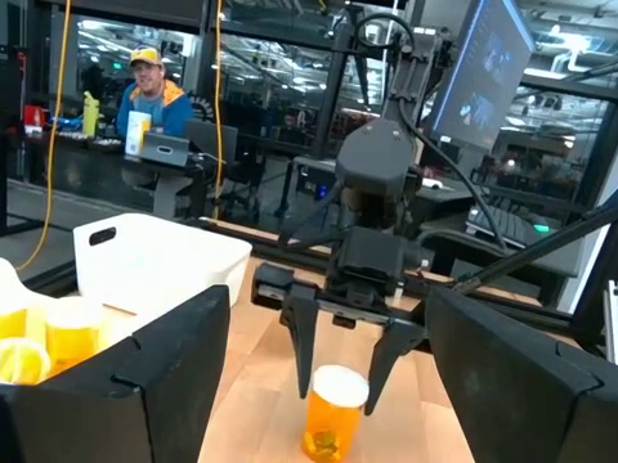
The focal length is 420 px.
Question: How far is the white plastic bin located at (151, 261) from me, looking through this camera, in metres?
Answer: Maybe 0.606 m.

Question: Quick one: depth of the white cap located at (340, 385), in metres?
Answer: About 0.338 m.

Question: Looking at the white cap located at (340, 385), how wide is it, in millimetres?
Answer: Around 46 mm, I'd say.

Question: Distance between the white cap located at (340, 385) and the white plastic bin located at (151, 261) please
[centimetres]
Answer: Roughly 37.2 cm.

